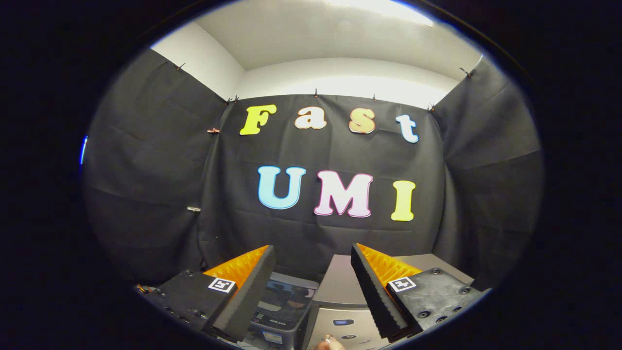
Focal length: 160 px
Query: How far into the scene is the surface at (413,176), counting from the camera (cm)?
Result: 93.9
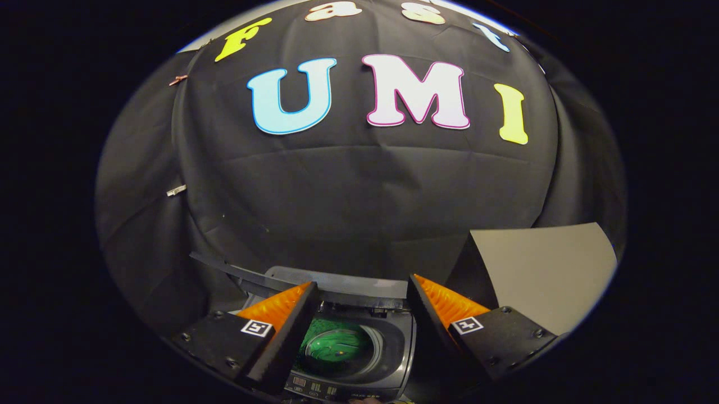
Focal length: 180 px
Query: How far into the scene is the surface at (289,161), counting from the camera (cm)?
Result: 54.4
